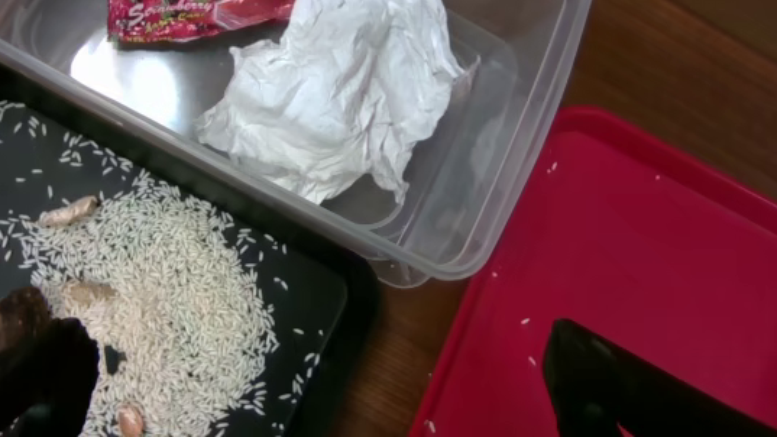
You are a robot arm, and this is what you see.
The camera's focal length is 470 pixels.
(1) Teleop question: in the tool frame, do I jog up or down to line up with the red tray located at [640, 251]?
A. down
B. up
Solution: A
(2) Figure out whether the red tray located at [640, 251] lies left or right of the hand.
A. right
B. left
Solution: A
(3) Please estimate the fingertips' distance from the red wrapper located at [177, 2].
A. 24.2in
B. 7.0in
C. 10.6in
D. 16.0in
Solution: C
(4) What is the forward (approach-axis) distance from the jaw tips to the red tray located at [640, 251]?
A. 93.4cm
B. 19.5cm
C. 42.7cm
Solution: B
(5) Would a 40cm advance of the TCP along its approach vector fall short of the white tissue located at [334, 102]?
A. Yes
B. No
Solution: B
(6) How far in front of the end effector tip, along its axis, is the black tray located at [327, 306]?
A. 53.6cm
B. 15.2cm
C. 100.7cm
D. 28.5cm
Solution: B
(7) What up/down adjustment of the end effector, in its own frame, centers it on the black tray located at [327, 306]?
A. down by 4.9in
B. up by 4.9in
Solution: A
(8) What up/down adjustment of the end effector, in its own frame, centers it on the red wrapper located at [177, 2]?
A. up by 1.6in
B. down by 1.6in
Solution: A
